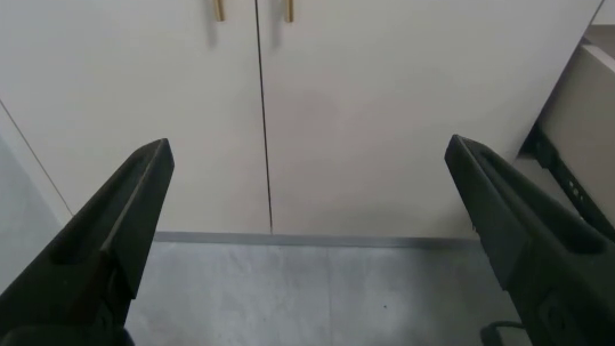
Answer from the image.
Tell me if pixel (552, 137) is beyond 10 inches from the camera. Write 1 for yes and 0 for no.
1
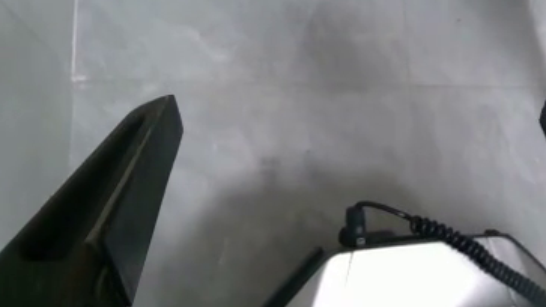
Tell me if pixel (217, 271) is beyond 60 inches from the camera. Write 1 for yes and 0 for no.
0
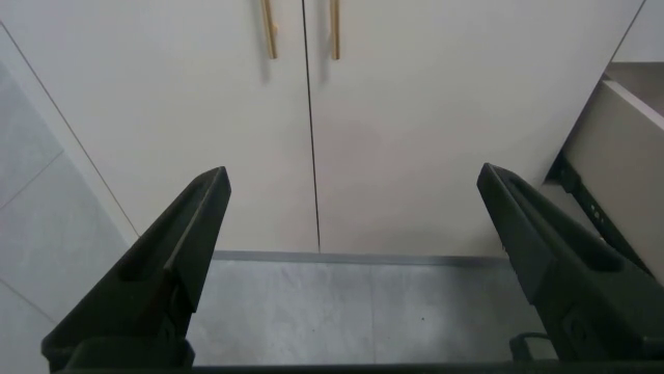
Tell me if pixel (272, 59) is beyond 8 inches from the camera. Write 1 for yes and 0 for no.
1
